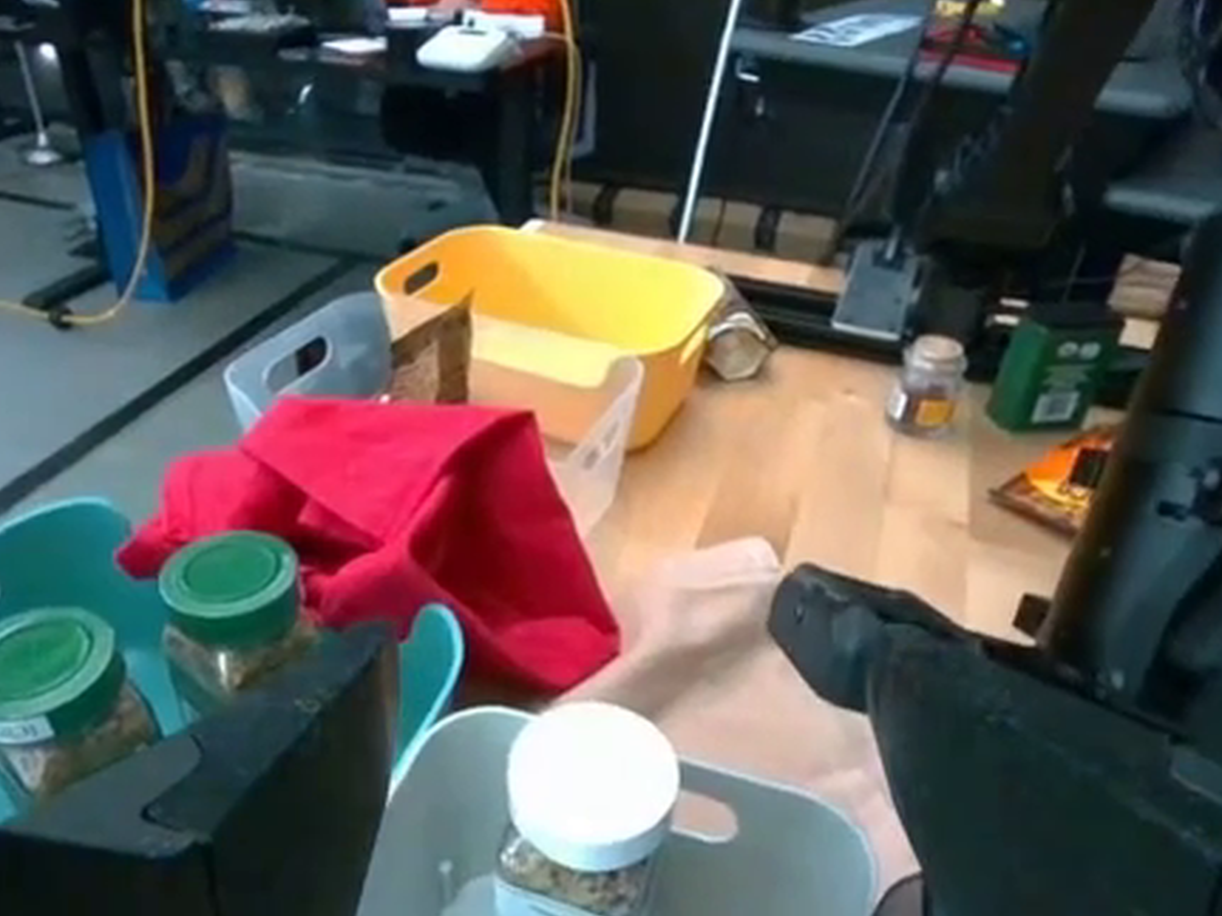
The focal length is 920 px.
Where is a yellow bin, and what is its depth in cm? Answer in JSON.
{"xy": [588, 293], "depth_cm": 67.3}
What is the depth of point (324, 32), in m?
2.351
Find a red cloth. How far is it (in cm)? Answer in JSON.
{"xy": [404, 492], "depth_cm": 38.9}
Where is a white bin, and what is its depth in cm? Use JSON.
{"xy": [769, 883], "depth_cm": 29.3}
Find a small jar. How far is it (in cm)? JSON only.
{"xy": [58, 718], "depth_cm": 26.6}
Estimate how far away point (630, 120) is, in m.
3.278
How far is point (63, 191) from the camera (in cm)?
384.4
